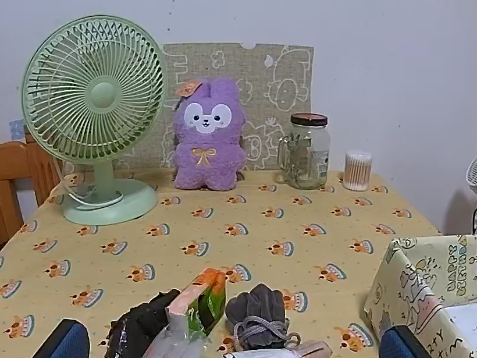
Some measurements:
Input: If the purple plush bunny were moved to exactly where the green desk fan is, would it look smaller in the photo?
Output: no
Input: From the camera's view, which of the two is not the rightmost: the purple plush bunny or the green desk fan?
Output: the green desk fan
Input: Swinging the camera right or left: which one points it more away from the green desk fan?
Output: right
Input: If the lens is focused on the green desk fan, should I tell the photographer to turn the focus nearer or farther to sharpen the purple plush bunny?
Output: farther
